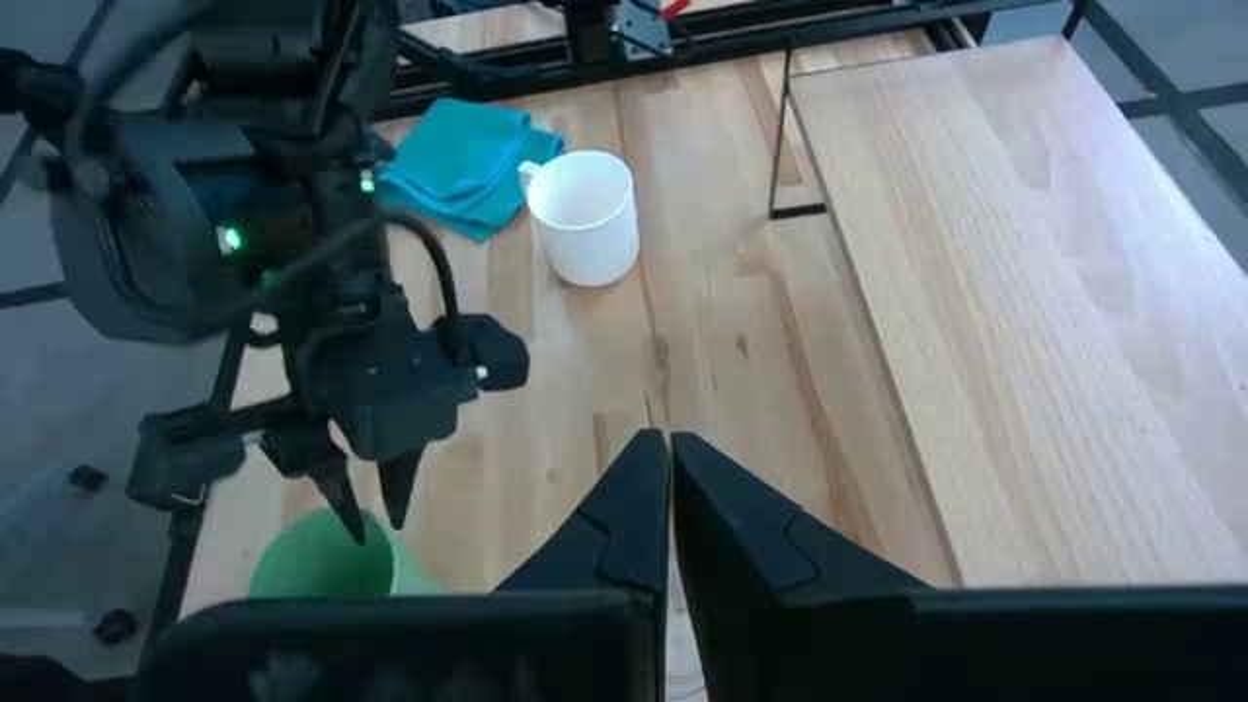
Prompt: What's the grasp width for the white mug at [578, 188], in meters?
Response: 0.080 meters.

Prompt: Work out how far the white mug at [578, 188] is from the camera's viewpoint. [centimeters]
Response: 53.7 centimeters.

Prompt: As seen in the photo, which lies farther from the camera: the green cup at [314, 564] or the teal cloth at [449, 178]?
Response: The teal cloth.

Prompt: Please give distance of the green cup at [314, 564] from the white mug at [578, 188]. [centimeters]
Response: 34.3 centimeters.

